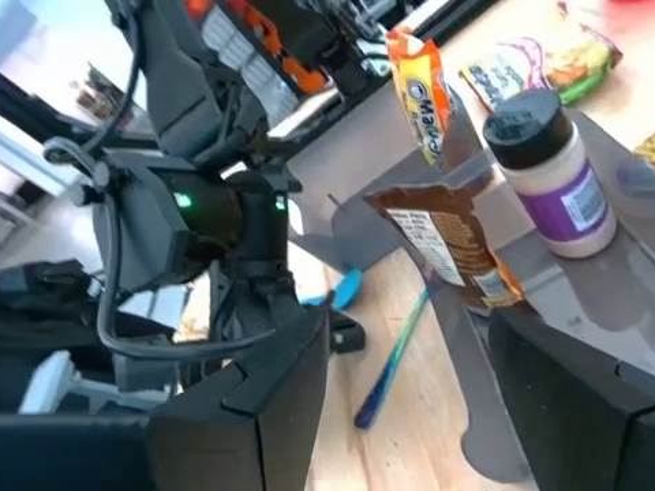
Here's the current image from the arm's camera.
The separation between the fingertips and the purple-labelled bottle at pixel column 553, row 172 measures 17.6 cm.
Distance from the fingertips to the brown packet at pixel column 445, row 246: 16.2 cm.
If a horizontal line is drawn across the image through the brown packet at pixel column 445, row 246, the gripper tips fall below it.
